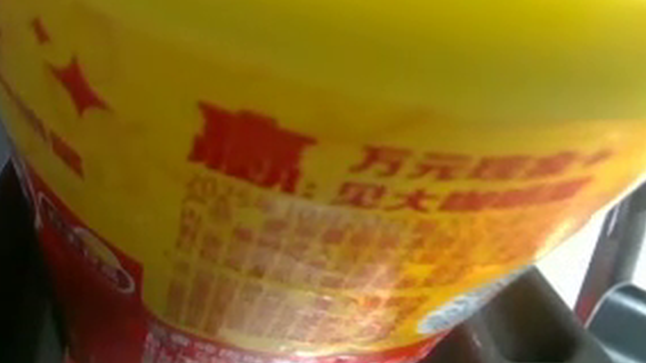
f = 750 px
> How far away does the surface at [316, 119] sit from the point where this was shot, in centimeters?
4.6
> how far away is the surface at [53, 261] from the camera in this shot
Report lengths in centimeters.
7.7
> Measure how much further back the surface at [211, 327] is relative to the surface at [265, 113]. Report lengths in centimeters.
2.6
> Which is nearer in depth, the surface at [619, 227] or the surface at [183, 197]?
surface at [183, 197]
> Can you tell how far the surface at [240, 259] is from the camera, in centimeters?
6.0
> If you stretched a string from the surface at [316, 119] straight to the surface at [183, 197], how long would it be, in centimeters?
1.4
